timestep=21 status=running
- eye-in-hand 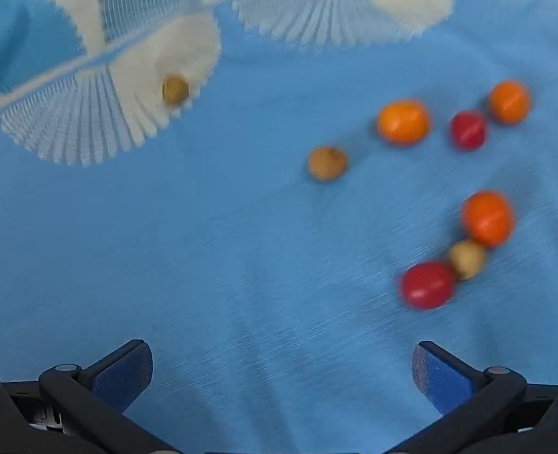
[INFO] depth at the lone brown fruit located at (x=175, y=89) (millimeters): 343
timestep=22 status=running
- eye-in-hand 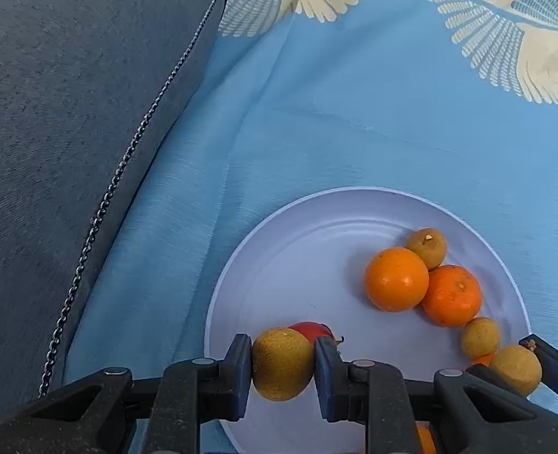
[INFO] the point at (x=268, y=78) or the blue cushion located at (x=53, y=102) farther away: point at (x=268, y=78)
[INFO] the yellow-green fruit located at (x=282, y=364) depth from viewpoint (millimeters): 125
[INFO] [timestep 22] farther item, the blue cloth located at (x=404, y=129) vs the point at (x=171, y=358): blue cloth located at (x=404, y=129)
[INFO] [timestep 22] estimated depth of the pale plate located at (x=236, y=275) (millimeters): 214
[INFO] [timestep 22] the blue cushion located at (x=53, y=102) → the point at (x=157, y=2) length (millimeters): 120
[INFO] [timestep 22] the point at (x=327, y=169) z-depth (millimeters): 276
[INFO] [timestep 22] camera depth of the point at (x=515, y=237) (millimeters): 265
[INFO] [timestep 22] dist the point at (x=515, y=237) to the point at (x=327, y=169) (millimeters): 152
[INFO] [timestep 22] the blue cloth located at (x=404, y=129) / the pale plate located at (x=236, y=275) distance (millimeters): 180
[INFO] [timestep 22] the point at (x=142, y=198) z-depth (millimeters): 240
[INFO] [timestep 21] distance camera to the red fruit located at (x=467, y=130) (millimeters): 269
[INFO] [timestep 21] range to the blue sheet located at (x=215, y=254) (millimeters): 271
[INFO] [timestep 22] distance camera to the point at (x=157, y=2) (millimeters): 232
